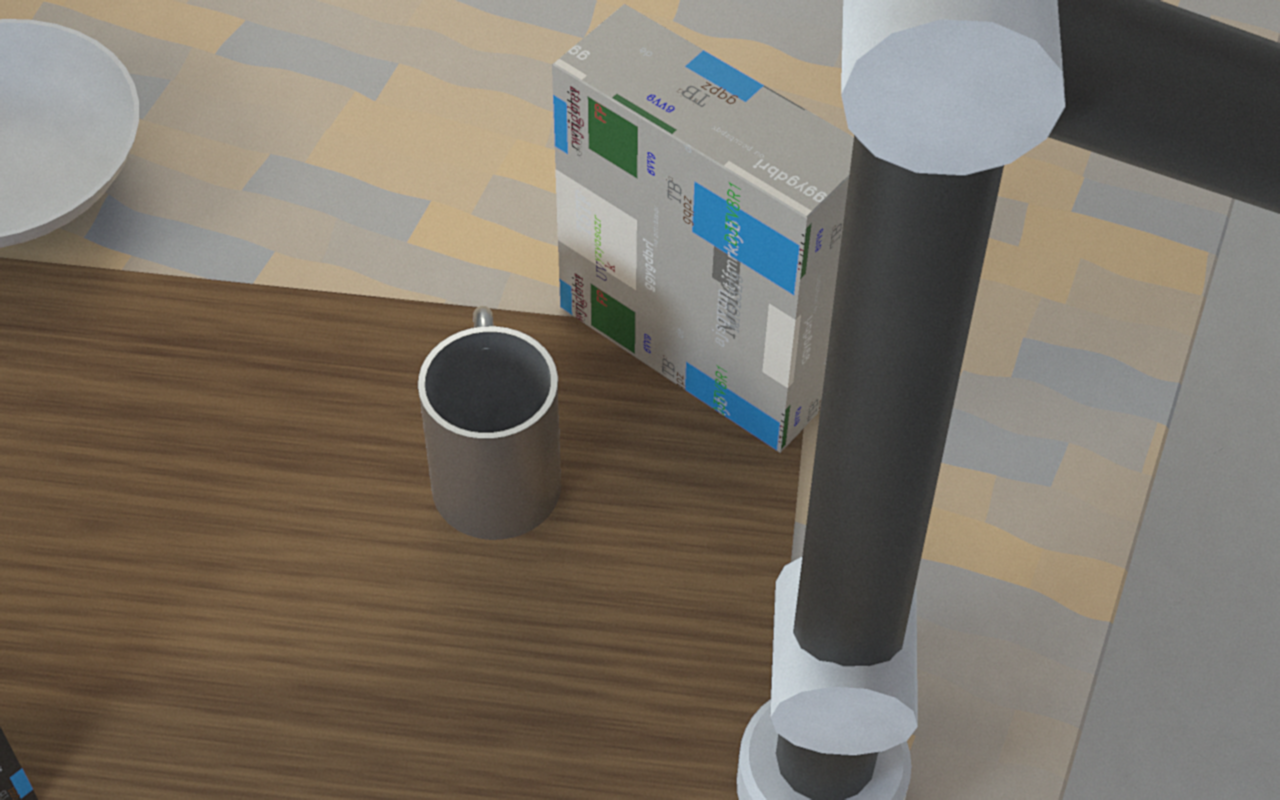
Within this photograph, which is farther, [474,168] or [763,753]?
[474,168]

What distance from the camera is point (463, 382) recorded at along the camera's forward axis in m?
1.076

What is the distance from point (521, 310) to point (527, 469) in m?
0.158

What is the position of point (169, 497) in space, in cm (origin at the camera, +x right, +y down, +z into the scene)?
(-24.7, 5.1, 109.8)

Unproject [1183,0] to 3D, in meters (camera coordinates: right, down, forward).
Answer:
(0.346, -0.254, 1.328)

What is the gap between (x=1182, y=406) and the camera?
1.952 metres

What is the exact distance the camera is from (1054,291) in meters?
1.187

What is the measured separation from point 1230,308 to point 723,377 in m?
1.059

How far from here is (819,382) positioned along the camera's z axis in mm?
1107

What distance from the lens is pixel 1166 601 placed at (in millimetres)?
1828

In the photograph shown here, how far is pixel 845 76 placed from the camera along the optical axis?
577 mm

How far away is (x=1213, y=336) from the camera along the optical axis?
78.79 inches

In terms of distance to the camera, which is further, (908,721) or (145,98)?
(145,98)

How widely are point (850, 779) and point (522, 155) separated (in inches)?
18.35

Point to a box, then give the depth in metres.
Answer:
[699, 220], 1.024 metres

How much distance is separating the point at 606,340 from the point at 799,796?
30.8 centimetres

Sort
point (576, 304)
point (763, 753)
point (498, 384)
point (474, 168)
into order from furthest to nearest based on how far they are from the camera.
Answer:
point (474, 168), point (576, 304), point (498, 384), point (763, 753)

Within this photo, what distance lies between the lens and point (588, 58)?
102.2 cm
